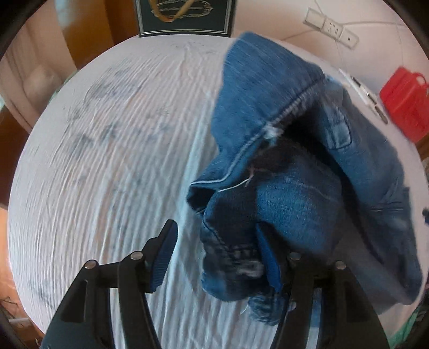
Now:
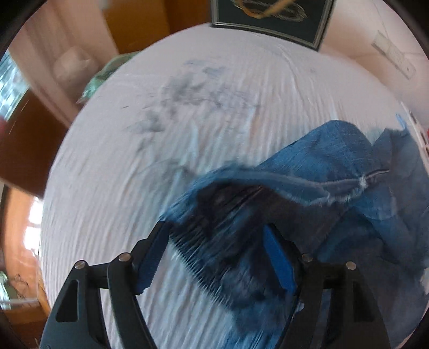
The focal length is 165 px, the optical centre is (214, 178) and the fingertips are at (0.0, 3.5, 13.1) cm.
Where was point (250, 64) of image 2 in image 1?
[151, 60]
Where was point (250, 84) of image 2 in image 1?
[141, 75]
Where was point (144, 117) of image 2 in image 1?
[70, 121]
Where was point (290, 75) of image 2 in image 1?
[180, 60]
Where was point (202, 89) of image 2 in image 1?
[109, 86]
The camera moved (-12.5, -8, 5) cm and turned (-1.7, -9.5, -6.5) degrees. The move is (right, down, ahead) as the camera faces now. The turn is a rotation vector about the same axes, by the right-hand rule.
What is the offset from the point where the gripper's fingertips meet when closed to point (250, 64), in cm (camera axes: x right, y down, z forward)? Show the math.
In image 1: (151, 60)
Lens distortion: too large to triangulate
Depth ≈ 22.7 cm
Right of the camera ≈ 6.3 cm
Down from the camera ≈ -19.5 cm
Offset = (right, down, depth) - fingertips = (6.3, -19.5, 22.7) - (0.0, 3.5, 13.1) = (6.3, -23.0, 9.6) cm
Would the fingertips close on that exact spot? no
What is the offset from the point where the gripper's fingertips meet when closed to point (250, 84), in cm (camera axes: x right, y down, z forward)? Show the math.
In image 1: (141, 75)
Lens distortion: too large to triangulate
Depth ≈ 20.6 cm
Right of the camera ≈ 5.3 cm
Down from the camera ≈ -13.6 cm
Offset = (right, down, depth) - fingertips = (5.3, -13.6, 20.6) - (0.0, 3.5, 13.1) = (5.3, -17.1, 7.5) cm
Would the fingertips close on that exact spot? no
